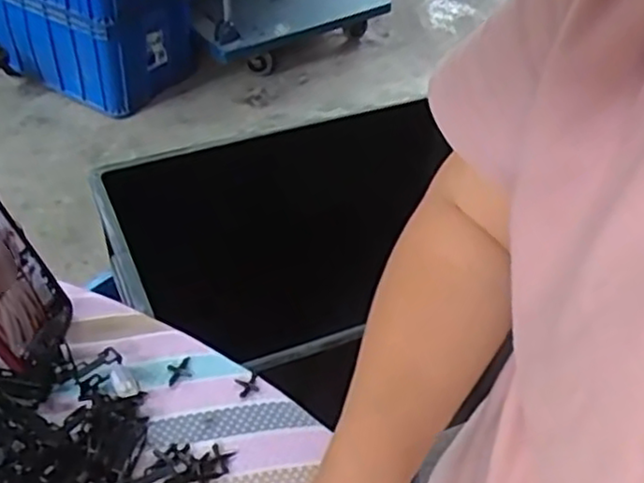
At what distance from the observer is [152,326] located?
0.563 m

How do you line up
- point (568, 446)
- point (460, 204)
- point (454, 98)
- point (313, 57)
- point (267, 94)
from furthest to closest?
point (313, 57) > point (267, 94) > point (460, 204) > point (454, 98) > point (568, 446)

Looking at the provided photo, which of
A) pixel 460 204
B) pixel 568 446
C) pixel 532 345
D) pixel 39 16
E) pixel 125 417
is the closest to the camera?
pixel 568 446

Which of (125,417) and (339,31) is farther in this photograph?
(339,31)

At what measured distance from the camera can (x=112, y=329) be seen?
1.825 ft

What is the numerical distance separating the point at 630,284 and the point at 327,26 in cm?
257.9

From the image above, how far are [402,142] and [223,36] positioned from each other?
1.307m

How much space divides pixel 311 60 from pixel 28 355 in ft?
7.604

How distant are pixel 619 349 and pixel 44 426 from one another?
0.391 metres

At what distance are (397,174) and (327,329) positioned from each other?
42.6 cm

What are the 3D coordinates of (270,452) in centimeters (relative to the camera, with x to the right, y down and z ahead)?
(-3.6, 14.7, 48.6)

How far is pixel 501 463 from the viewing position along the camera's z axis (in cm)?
31.1

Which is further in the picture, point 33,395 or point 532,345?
point 33,395

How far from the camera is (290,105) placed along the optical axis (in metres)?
2.349

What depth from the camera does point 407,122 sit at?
1.218 meters

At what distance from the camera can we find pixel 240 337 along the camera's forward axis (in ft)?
5.100

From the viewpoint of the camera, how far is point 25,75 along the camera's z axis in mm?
2496

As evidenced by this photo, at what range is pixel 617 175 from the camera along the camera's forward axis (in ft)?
0.746

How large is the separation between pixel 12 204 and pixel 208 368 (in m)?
1.683

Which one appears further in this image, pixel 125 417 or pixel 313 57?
pixel 313 57

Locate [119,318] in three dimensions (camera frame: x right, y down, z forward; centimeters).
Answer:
(-16.6, 6.3, 56.5)

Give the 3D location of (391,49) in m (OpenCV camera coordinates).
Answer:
(0.277, -0.768, 2.805)

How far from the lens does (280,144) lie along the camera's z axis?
3.706 ft
